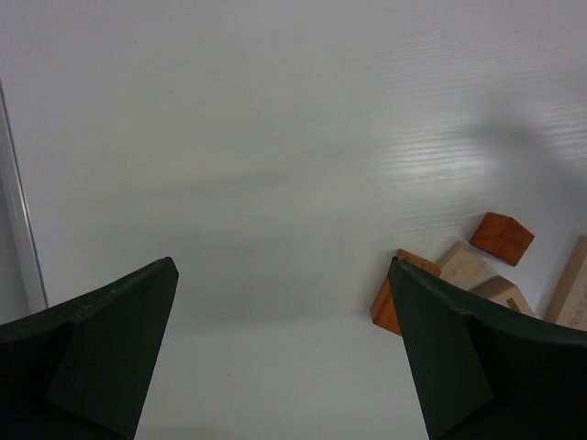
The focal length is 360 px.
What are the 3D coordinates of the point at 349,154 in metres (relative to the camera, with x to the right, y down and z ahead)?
(0.043, -0.053, 0.291)

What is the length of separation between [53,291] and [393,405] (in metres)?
0.333

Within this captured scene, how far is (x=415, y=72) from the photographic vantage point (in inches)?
10.93

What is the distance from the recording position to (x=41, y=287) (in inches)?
13.64

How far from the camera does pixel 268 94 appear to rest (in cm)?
29.3

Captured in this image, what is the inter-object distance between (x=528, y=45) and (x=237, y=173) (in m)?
0.245

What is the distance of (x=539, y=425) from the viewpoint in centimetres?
6.2

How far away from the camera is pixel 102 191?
322mm

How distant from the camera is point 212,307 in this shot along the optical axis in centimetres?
32.3

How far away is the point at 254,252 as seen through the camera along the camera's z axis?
31.1 centimetres

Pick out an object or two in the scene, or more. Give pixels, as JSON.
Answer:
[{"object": "orange block", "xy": [385, 297]}]

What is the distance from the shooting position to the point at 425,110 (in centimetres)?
28.0

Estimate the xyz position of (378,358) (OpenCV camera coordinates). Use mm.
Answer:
(70, 120, 309)

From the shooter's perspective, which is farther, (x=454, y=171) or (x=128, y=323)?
(x=454, y=171)

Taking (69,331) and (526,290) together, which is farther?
(526,290)

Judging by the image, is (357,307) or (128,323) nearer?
(128,323)

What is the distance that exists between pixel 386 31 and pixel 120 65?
0.732ft

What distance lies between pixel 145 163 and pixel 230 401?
0.758 feet
